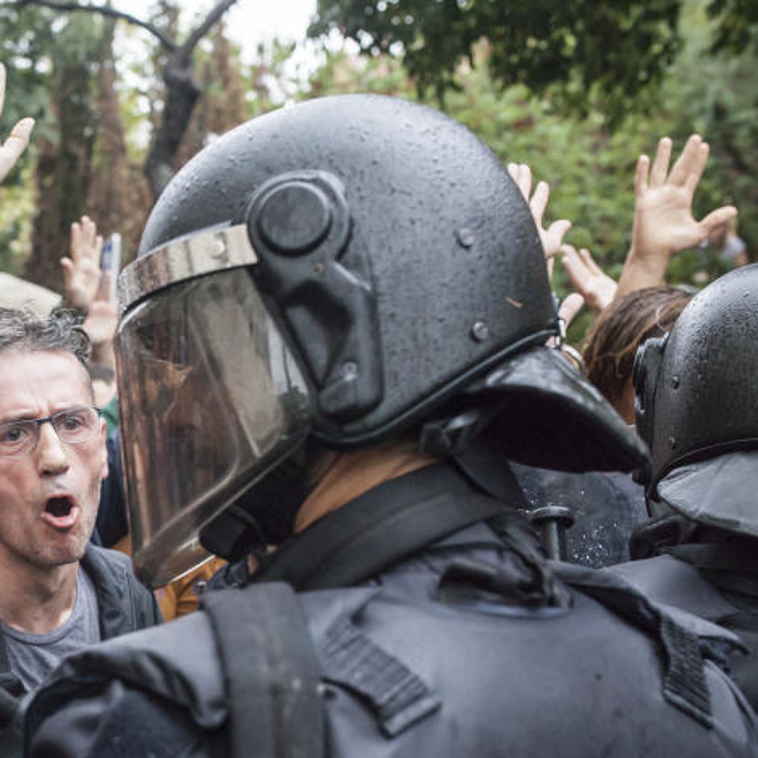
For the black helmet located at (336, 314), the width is 0.29 meters.
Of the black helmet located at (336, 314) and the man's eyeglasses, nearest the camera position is the black helmet.
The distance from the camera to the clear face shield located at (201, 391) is 1.51 meters.
